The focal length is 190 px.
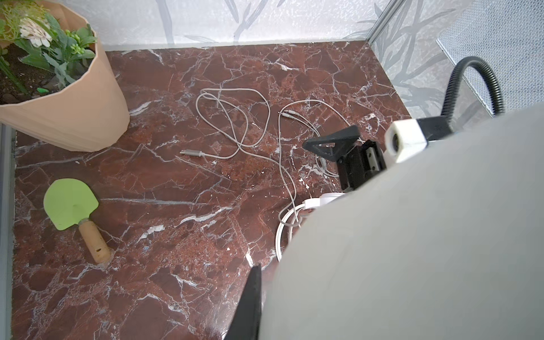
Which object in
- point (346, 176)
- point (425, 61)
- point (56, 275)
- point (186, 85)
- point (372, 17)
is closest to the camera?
point (346, 176)

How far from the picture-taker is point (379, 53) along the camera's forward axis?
84.1cm

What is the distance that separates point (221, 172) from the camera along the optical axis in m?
0.474

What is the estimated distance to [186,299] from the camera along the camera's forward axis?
14.70 inches

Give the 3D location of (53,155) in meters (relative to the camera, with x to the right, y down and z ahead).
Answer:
(-0.456, -0.026, 0.400)

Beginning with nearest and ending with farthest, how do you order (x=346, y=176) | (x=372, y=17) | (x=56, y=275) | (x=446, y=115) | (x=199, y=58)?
1. (x=446, y=115)
2. (x=346, y=176)
3. (x=56, y=275)
4. (x=199, y=58)
5. (x=372, y=17)

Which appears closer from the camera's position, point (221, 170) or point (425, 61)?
point (221, 170)

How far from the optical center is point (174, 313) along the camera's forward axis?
1.190 feet

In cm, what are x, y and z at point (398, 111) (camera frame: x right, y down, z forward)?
(47.7, -20.1, 71.2)

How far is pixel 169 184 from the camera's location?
1.430 ft

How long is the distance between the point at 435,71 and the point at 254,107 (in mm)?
665

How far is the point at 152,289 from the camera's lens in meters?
0.366

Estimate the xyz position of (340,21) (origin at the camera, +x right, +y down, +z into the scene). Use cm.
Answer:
(26.7, -53.2, 73.3)

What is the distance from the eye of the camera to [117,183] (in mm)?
411

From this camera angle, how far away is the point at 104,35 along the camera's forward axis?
0.510 meters

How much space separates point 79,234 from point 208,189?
247mm

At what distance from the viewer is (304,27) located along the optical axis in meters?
0.705

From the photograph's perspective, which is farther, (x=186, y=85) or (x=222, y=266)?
(x=186, y=85)

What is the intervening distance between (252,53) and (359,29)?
50.2 centimetres

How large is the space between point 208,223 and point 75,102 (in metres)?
0.296

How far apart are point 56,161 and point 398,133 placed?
24.07 inches

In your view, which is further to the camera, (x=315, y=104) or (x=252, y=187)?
(x=315, y=104)

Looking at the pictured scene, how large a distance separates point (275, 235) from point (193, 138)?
1.001 feet
